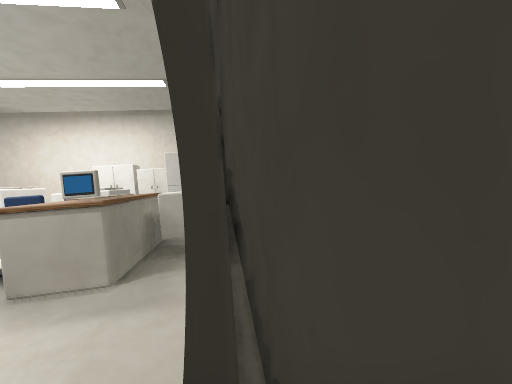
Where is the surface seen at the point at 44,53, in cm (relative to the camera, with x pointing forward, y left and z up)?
(480.8, 485.7, 318.1)

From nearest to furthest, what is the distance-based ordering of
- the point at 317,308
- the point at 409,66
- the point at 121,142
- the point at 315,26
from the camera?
1. the point at 409,66
2. the point at 315,26
3. the point at 317,308
4. the point at 121,142

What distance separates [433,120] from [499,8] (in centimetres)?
4.6

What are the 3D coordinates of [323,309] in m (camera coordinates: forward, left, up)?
(0.277, -0.089, -0.155)

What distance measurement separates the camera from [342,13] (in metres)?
0.188

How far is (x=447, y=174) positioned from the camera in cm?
11.0

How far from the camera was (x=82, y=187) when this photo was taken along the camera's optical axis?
12.399ft

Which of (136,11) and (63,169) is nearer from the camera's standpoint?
(136,11)

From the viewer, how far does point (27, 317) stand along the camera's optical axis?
1621 mm

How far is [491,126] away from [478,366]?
11.5cm

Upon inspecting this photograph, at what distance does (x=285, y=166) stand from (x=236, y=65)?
1.022m

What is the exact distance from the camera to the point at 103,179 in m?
7.651

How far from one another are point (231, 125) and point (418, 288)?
2.171m

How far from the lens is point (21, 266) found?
1.906 metres

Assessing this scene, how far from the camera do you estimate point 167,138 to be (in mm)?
8839

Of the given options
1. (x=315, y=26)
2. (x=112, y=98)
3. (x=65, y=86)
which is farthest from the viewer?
(x=112, y=98)

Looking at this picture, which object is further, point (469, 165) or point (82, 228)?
point (82, 228)

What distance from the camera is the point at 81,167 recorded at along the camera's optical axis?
8.398 m

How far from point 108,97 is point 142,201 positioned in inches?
258.00

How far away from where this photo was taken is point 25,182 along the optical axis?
26.669ft

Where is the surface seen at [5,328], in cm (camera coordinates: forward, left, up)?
(150.3, 179.8, -98.0)

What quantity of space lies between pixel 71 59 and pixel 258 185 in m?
7.031

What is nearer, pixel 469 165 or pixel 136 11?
pixel 469 165
